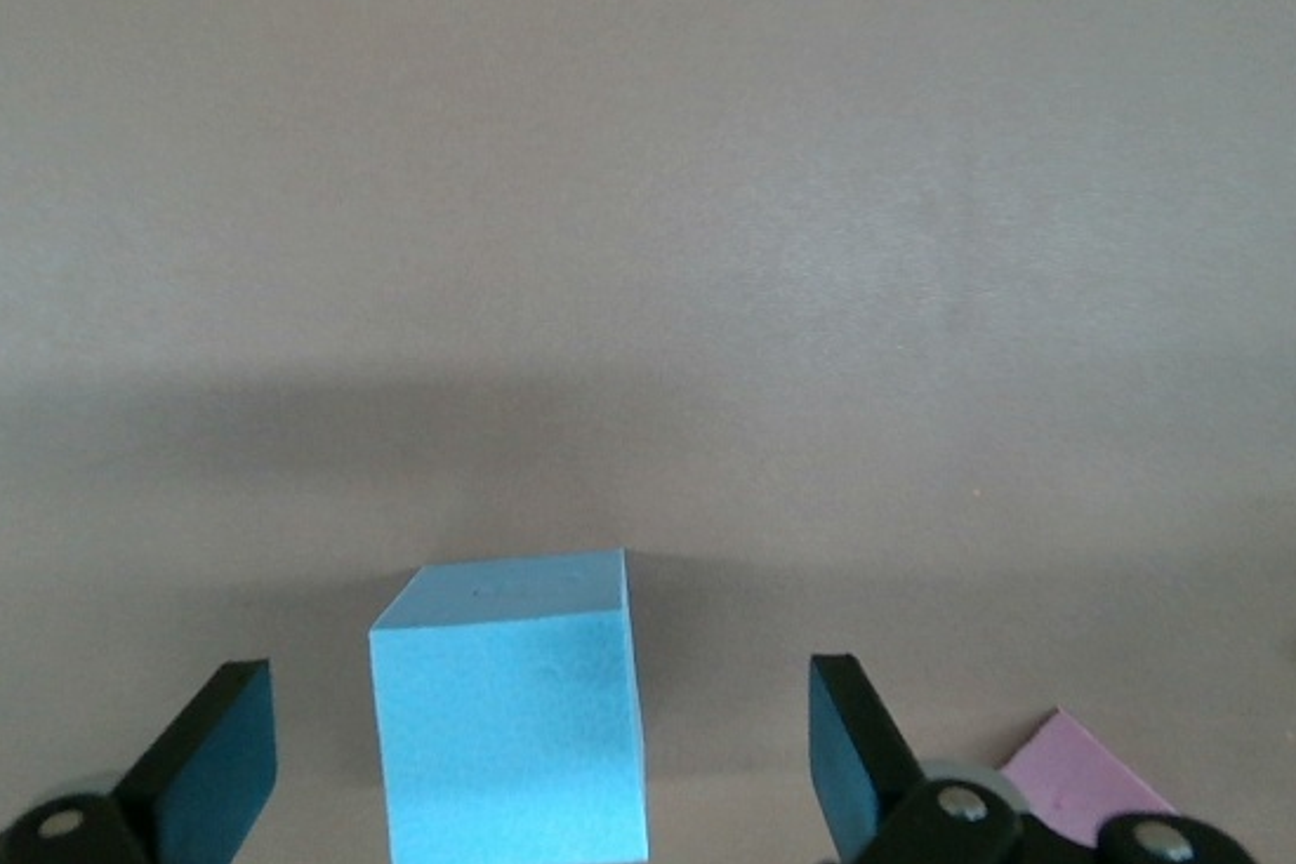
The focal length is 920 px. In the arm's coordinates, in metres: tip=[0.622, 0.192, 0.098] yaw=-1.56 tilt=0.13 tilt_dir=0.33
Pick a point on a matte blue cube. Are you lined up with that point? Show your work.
Matte blue cube: pixel (510, 726)
Going straight down, the gripper lands at: (564, 597)
Offset right in the image ~ -0.012 m
Offset up in the image ~ -0.026 m
Image right, in the arm's axes = (cos(yaw), sin(yaw)) = (cos(-1.56), sin(-1.56)) = (0.011, -1.000)
Image up, in the arm's axes = (-sin(yaw), cos(yaw)) = (1.000, 0.011)
Move = offset right * image right + offset up * image up = -0.012 * (0.011, -1.000) + (-0.026) * (1.000, 0.011) = (-0.026, 0.012) m
New position = tip + move = (0.622, 0.192) + (-0.026, 0.012) = (0.596, 0.204) m
Distance to move = sqrt((-0.026)**2 + 0.012**2) = 0.029 m
Lined up (within 0.02 m)? 0.029 >= 0.02, so no
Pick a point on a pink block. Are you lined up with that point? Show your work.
Pink block: pixel (1075, 785)
Going straight down, the gripper lands at: (564, 597)
Offset right in the image ~ 0.133 m
Offset up in the image ~ -0.059 m
Image right, in the arm's axes = (cos(yaw), sin(yaw)) = (cos(-1.56), sin(-1.56)) = (0.011, -1.000)
Image up, in the arm's axes = (-sin(yaw), cos(yaw)) = (1.000, 0.011)
Move = offset right * image right + offset up * image up = 0.133 * (0.011, -1.000) + (-0.059) * (1.000, 0.011) = (-0.058, -0.134) m
New position = tip + move = (0.622, 0.192) + (-0.058, -0.134) = (0.564, 0.058) m
Distance to move = sqrt((-0.058)**2 + (-0.134)**2) = 0.146 m
Lined up (within 0.02 m)? 0.146 >= 0.02, so no
